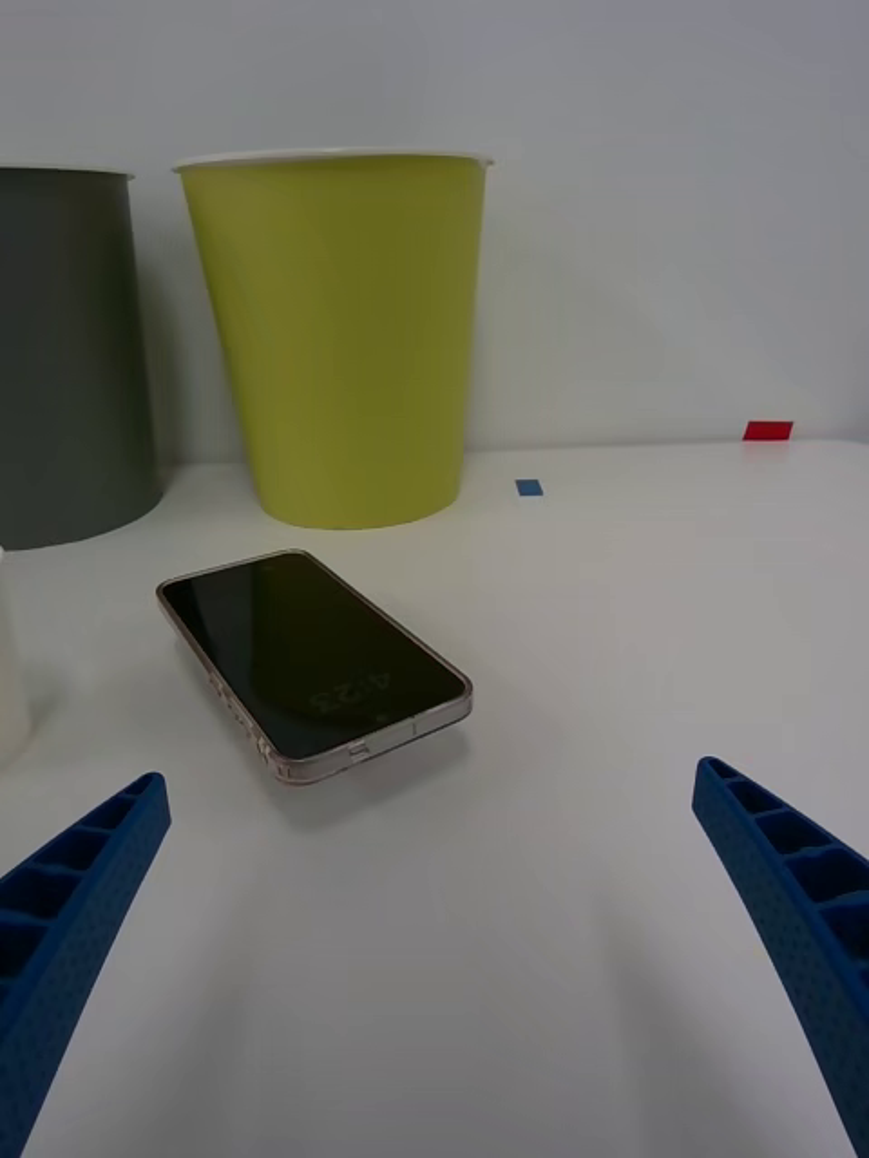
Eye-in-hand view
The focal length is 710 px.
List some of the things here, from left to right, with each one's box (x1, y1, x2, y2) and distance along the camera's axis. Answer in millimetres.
- dark gray bucket: [0, 168, 159, 548], 474 mm
- black smartphone: [158, 550, 473, 783], 269 mm
- yellow-green bucket: [176, 150, 489, 528], 413 mm
- blue tape piece: [516, 479, 543, 498], 570 mm
- red tape piece: [742, 420, 793, 441], 666 mm

